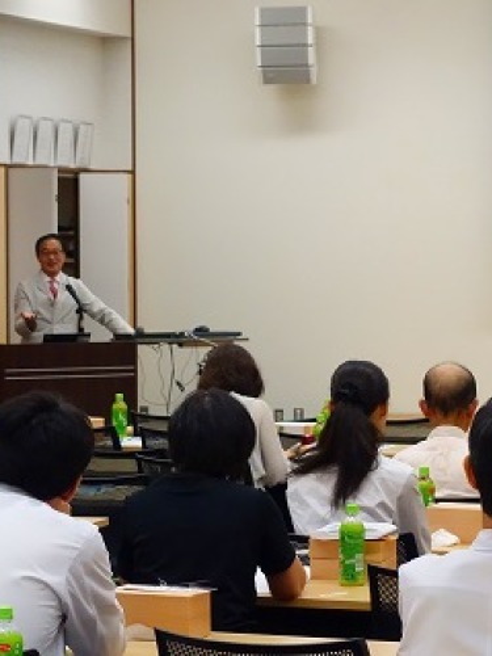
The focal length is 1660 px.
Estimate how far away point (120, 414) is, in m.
8.95
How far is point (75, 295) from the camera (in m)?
11.33
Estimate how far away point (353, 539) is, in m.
4.65
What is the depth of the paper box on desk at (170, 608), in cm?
403.5
